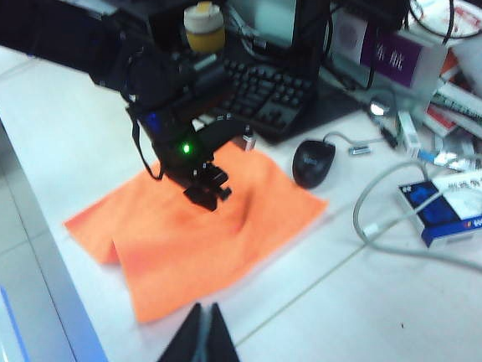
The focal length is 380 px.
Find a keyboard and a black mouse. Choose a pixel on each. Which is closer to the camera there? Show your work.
Keyboard: pixel (270, 97), depth ≈ 70.0 cm
Black mouse: pixel (313, 157), depth ≈ 60.4 cm
Comparison: 60.4 < 70.0
Answer: black mouse
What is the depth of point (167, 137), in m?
0.438
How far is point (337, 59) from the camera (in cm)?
75.0
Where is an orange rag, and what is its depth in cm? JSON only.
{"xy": [179, 250], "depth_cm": 52.0}
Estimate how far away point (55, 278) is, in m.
1.388
